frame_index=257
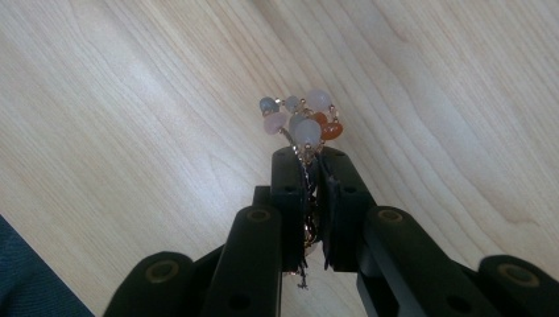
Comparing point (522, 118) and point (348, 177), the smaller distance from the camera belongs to point (348, 177).
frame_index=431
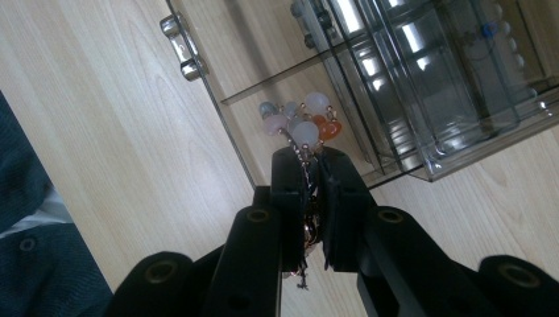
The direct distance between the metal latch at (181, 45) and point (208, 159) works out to 11 cm.
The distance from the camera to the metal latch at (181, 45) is 15 cm.
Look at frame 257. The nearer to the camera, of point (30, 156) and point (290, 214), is point (290, 214).
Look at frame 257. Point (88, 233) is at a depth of 18 cm.
